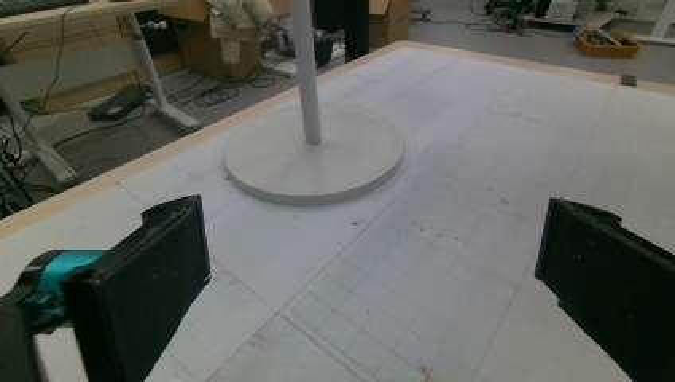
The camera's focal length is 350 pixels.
[request] What's the depth of the white hook stand near (314, 152) in this frame?
[reply] 395 millimeters.
[request] Kindly provide the distance between the spot at pixel (441, 183) and the white hook stand near (314, 152).
[reply] 144 millimeters.
[request] For the spot at pixel (631, 338) and the spot at pixel (50, 346), which is farther from the camera?
[reply] The spot at pixel (50, 346).
[request] What's the distance between the spot at pixel (656, 35) and the spot at pixel (50, 346)?
[reply] 3797 millimeters.
[request] Has the spot at pixel (551, 102) got more than 1000 millimeters of space between it and the camera? True or false?
[reply] False.
[request] What is the direct line distance between the spot at pixel (570, 323) and the spot at pixel (551, 102)?
[reply] 373 millimeters.
[request] How far does the camera sit from the spot at pixel (522, 327)?
[reply] 232 millimeters.
